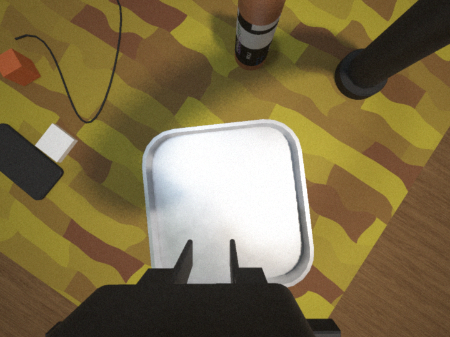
Relative to my gripper, is the tray at [229, 200] on the left or the right?
right
If the hand keeps moving straight where it points, how far until the fingertips are level with the tray at [229, 200] (cm)?
21.7
Looking at the image, is the tile at [56, 143] situated on the gripper's left or right?
left
Need the left-right offset of the bottle at [255, 30] wrt the fingertips. Give it in cm. Use signs: + is right.
5.4
